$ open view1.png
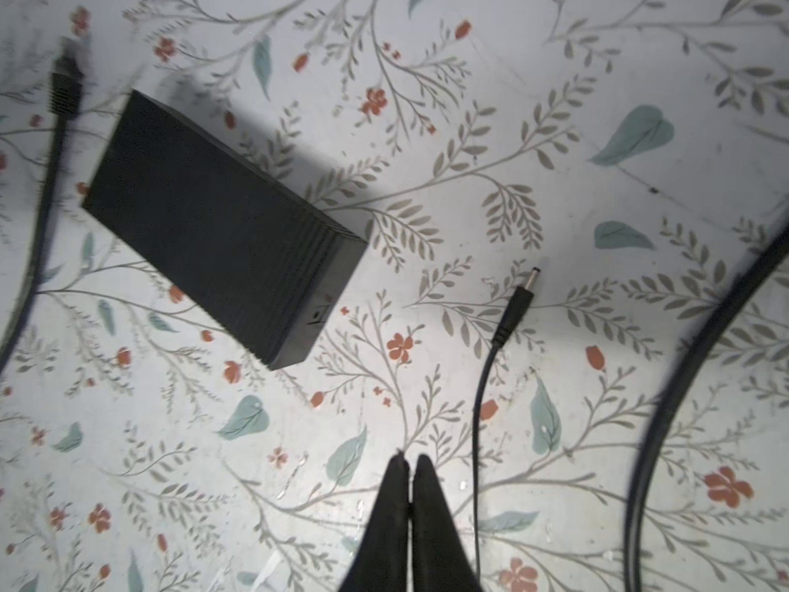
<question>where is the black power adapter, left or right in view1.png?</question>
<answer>left</answer>
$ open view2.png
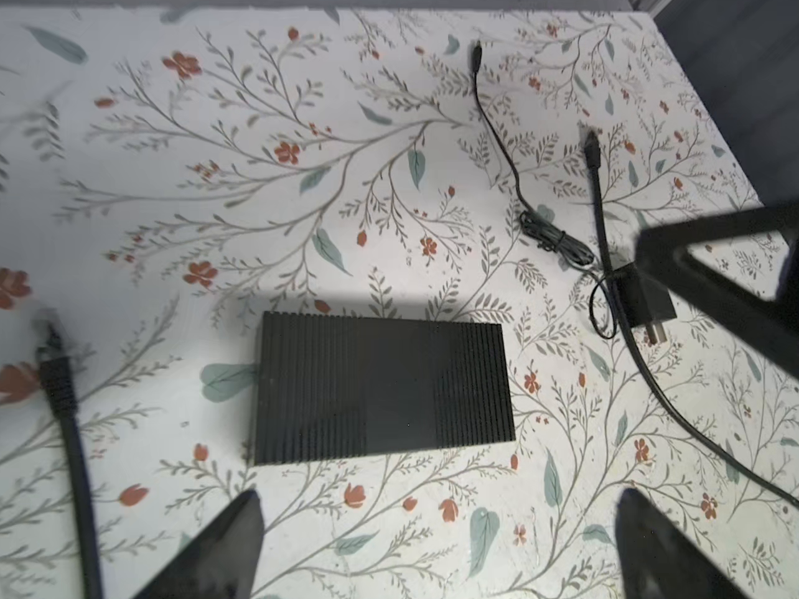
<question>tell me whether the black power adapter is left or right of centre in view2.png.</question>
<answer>right</answer>
